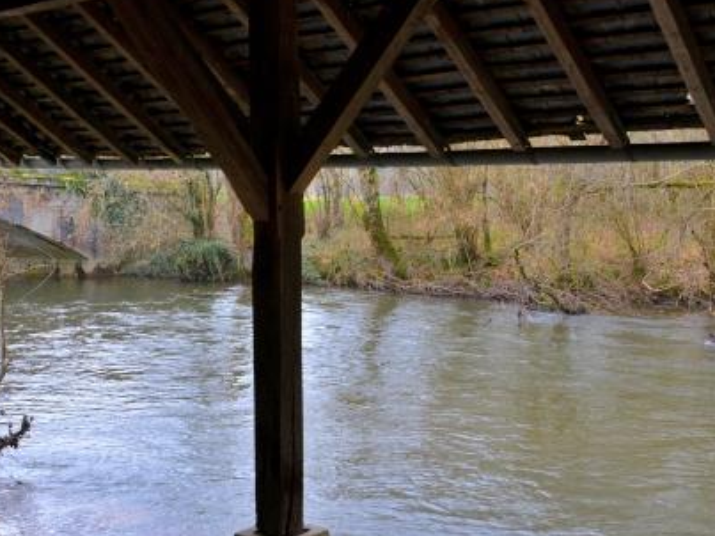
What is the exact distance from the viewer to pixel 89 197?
788 inches

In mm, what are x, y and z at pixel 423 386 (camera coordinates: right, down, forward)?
(756, 1360, 10806)

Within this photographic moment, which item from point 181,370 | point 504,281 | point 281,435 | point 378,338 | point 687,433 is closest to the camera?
point 281,435

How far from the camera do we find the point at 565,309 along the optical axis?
1576 centimetres

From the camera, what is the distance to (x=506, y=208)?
17457 mm

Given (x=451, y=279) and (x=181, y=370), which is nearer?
(x=181, y=370)

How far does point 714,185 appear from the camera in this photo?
1380cm

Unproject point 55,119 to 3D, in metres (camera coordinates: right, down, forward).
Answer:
(-2.00, -0.98, 6.26)

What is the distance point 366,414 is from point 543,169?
838 centimetres

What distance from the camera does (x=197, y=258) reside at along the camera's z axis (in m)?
20.6

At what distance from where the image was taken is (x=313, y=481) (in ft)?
24.1

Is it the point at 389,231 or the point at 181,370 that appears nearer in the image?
the point at 181,370

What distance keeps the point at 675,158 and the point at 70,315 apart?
44.5 feet

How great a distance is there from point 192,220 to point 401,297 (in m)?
5.91

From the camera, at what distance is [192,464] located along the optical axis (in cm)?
772

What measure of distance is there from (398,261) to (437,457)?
11487 mm

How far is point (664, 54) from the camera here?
3783mm

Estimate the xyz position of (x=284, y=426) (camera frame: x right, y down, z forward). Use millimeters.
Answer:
(-258, 564, 3324)

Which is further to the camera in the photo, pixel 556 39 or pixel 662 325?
pixel 662 325

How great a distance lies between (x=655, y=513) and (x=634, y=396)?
3.50 meters

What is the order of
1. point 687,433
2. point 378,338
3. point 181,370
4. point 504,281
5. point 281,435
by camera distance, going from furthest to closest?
point 504,281 → point 378,338 → point 181,370 → point 687,433 → point 281,435

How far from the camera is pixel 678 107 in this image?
4.02 m

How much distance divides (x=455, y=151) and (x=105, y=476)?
165 inches
